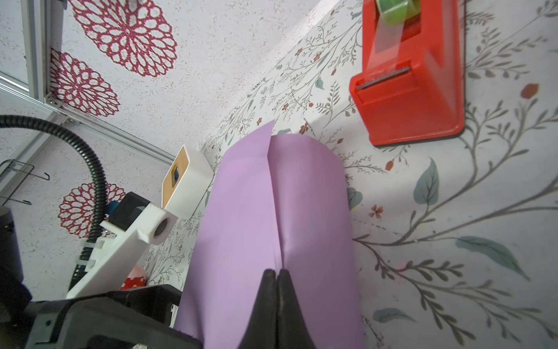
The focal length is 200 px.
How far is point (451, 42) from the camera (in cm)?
12.9
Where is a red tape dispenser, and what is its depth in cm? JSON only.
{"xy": [405, 90], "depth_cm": 11.8}
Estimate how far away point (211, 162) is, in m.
0.503
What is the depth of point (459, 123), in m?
0.129
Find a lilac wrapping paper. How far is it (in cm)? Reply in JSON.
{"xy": [276, 222], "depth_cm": 11.4}
